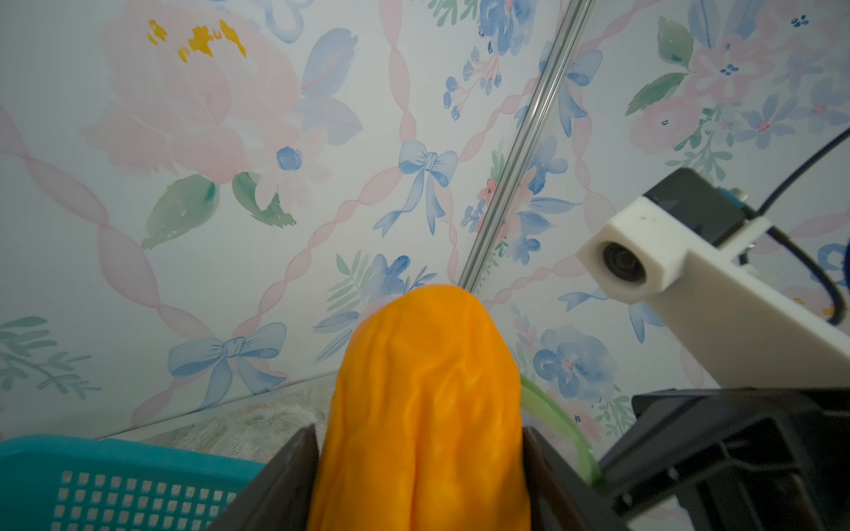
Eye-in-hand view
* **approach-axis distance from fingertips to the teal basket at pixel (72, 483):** 7.0 centimetres
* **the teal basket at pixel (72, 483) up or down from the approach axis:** Down
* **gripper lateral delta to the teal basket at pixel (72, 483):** Left by 26.3 centimetres
